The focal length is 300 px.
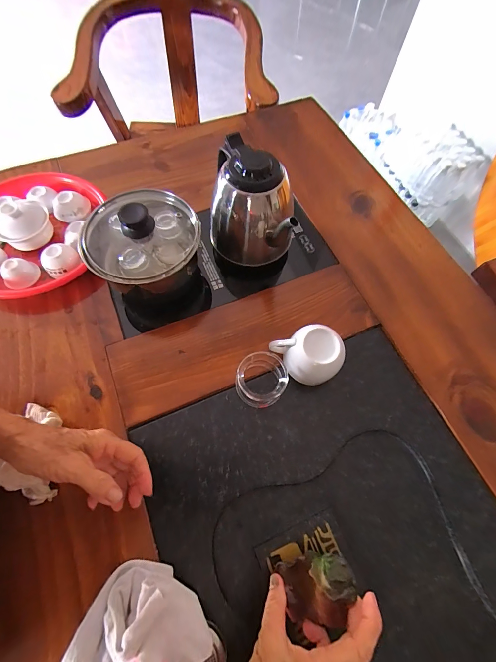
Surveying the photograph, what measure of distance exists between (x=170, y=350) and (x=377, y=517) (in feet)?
1.143

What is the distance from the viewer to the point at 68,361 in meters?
0.423

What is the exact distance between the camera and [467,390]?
1.372 ft

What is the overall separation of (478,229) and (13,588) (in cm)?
171.9

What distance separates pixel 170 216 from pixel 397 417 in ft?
1.390

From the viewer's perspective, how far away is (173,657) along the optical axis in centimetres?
27.2

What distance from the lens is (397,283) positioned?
0.499 meters

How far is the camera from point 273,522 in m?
0.360

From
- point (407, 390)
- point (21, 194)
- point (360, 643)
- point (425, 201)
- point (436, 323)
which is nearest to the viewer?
point (360, 643)

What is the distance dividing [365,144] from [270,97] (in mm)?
977

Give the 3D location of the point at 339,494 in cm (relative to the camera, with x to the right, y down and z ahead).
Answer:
(11.6, 20.6, 37.3)

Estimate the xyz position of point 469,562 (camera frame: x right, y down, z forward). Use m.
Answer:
(0.254, 0.265, 0.339)

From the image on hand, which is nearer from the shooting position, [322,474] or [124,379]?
[322,474]

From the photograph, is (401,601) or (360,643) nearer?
(360,643)

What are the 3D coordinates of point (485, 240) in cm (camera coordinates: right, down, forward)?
(101.5, -38.8, 126.3)

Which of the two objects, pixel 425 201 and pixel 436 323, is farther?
pixel 425 201

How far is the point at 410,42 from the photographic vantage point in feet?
4.741

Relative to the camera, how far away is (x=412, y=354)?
0.443 m

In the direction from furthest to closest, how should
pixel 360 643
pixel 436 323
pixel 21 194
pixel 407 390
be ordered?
pixel 21 194
pixel 436 323
pixel 407 390
pixel 360 643

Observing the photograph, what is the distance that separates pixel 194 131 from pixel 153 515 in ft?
2.374

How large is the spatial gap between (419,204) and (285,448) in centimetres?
142.1

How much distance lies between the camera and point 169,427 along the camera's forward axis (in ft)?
1.285

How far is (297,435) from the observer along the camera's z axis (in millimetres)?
393
